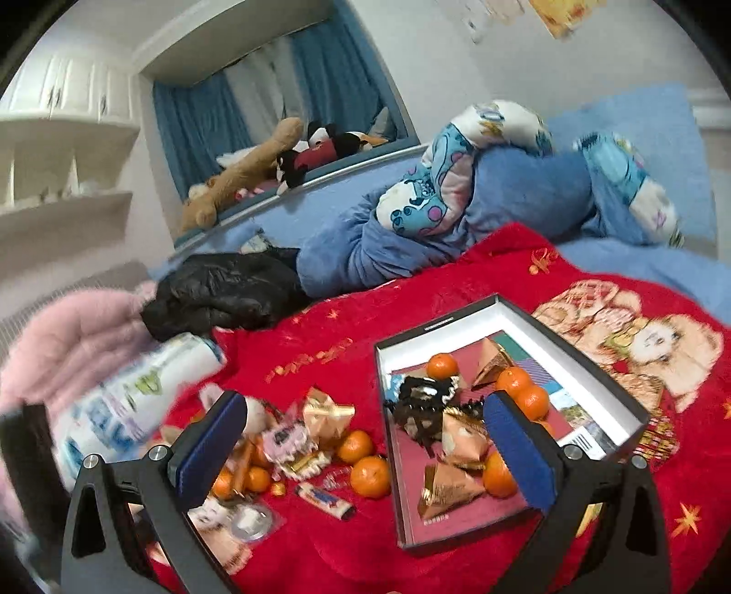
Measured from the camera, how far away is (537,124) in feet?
1.745

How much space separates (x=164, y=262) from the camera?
4.523ft

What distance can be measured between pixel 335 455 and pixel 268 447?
75mm

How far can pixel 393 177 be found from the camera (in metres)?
1.211

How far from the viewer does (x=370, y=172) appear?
1207mm

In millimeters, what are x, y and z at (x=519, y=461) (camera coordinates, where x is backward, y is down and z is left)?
(-74, 50, -52)

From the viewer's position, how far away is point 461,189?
65.5 cm

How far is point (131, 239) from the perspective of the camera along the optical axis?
1320 mm

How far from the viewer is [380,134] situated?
4.467 ft

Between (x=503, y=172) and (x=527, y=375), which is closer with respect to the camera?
(x=527, y=375)

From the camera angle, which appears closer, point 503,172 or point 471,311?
point 471,311

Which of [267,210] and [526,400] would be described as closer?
[526,400]

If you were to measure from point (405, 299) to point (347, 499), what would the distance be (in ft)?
1.450

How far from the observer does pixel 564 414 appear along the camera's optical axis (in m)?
0.200

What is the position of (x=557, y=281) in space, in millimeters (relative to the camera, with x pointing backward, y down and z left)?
(-404, -51, -335)

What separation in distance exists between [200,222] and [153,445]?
1165 millimetres

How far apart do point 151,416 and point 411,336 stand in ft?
1.856

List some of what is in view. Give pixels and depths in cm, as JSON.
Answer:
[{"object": "black jacket", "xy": [219, 292], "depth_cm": 81.3}, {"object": "black hair clip", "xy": [425, 397], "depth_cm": 28.0}]
